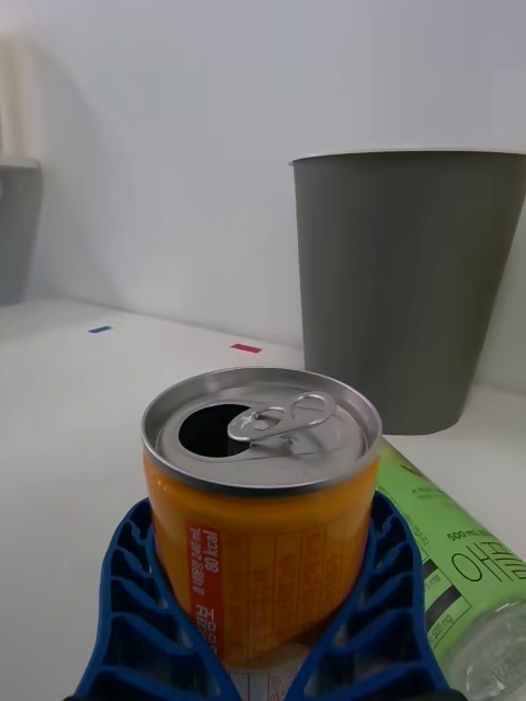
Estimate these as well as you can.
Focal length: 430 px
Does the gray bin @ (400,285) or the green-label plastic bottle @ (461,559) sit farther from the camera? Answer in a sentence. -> As for the gray bin @ (400,285) and the green-label plastic bottle @ (461,559), the farther away is the gray bin.
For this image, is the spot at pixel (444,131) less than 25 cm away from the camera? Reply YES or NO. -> NO.
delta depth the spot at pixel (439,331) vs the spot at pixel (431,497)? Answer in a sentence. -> Compared with the spot at pixel (431,497), the spot at pixel (439,331) is farther from the lens by 14.9 cm.
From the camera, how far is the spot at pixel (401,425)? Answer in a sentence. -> The spot at pixel (401,425) is at a depth of 37.8 cm.
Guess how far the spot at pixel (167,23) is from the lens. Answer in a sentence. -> The camera depth at the spot at pixel (167,23) is 57.1 cm.
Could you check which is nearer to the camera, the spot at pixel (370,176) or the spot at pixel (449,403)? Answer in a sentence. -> The spot at pixel (370,176) and the spot at pixel (449,403) differ in depth, and the closer of them is the spot at pixel (370,176).
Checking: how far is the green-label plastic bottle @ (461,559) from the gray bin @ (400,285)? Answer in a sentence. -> The distance of the green-label plastic bottle @ (461,559) from the gray bin @ (400,285) is about 21.4 cm.
